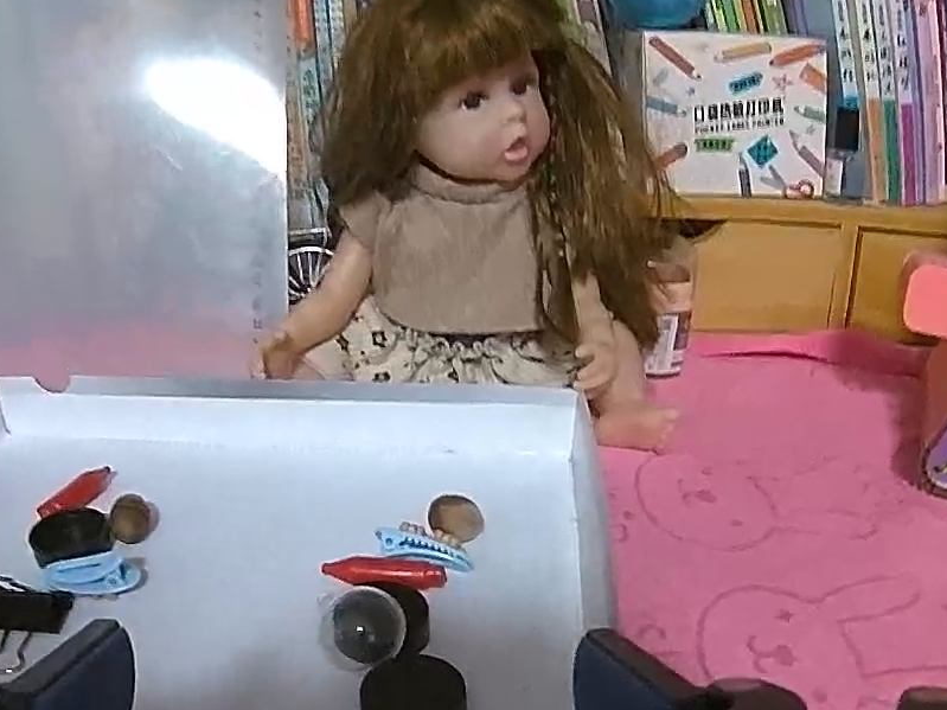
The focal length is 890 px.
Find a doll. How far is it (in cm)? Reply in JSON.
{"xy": [493, 179], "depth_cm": 40.7}
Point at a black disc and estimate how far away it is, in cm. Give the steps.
Location: (408, 697)
Endpoints: (360, 698), (466, 698)
Size in pixels = 466 - 360 = 106 px
True size ~ 3.3 cm
Depth = focal length * true size / size in pixels = 890 * 3.3 / 106 = 27.7 cm
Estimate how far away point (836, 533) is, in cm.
33.6
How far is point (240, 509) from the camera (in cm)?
37.1
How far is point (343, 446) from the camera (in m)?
0.408
